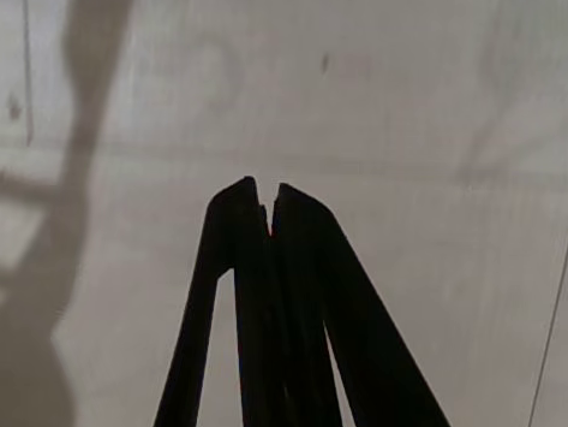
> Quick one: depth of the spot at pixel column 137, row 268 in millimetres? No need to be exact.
around 440 millimeters
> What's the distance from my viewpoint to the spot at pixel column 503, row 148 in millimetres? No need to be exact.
around 407 millimeters
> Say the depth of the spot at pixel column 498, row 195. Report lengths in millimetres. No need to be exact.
around 414 millimeters
